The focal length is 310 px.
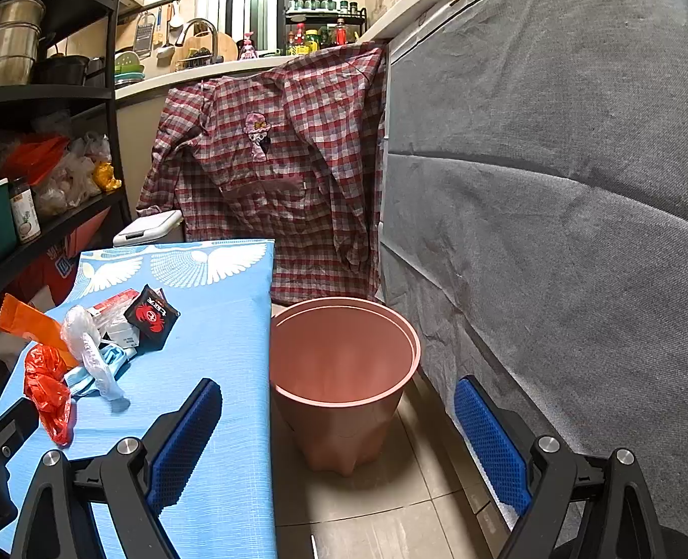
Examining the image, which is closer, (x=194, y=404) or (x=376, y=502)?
(x=194, y=404)

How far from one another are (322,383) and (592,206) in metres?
0.55

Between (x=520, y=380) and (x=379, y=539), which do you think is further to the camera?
(x=379, y=539)

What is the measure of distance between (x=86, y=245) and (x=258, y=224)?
58.3 centimetres

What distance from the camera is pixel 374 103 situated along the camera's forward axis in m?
0.62

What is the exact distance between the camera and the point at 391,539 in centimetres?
38.8

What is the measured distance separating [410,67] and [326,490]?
768 millimetres

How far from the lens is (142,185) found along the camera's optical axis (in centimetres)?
88.3

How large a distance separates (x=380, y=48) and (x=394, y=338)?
61.7cm

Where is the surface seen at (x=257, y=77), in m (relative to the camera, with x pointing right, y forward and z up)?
(-0.243, 0.732, 0.586)

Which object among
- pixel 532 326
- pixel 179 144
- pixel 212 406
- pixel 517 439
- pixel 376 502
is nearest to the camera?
pixel 517 439

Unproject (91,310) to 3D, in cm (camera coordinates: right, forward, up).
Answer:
(-40.9, 37.7, -4.3)

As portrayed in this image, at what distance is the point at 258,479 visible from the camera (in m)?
0.21

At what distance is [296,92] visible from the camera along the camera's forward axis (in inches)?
26.74

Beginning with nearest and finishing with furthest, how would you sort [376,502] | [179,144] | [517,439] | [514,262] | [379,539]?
[517,439]
[514,262]
[379,539]
[376,502]
[179,144]

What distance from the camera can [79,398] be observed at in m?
0.26

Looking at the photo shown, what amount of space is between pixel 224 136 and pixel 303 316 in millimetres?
657

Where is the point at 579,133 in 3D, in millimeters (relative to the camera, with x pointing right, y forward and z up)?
(173, 160, 111)

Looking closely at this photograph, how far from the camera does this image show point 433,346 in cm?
45.7

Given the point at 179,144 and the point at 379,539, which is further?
the point at 179,144

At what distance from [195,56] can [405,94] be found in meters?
1.12

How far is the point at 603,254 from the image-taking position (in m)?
0.16

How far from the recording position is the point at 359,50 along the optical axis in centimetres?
57.5
